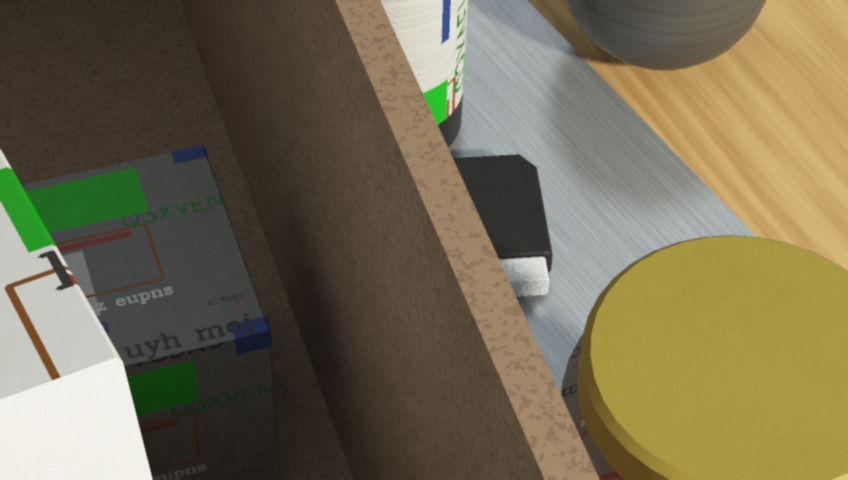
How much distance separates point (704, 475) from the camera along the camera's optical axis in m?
0.440

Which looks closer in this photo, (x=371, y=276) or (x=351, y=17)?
(x=351, y=17)

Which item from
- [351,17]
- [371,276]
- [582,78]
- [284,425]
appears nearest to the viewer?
[351,17]

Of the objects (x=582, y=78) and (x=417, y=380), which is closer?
(x=417, y=380)

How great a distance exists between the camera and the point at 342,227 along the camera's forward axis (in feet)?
1.582

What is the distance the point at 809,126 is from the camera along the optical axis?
0.649 metres

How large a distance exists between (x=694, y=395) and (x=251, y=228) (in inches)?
7.68

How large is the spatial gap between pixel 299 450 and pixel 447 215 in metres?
0.181

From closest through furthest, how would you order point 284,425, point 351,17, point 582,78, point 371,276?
point 351,17, point 371,276, point 284,425, point 582,78

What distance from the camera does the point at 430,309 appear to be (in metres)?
0.410

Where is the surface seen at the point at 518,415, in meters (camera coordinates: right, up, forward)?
(0.017, -0.031, 0.361)

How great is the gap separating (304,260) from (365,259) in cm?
8.5

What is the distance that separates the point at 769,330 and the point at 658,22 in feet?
0.576

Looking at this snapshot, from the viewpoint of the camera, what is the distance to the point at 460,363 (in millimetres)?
395

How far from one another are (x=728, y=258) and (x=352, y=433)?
0.380 feet

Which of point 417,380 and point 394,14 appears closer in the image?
point 417,380

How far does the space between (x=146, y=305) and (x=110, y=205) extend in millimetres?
35

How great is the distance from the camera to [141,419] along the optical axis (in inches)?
19.82

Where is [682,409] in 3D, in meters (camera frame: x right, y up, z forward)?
(0.057, -0.037, 0.451)

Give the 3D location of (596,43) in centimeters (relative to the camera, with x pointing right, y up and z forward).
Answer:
(5.4, 6.2, 64.4)

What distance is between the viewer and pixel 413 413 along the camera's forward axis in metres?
0.451

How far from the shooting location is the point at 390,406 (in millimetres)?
475

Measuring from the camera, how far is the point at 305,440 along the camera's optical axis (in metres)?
0.560
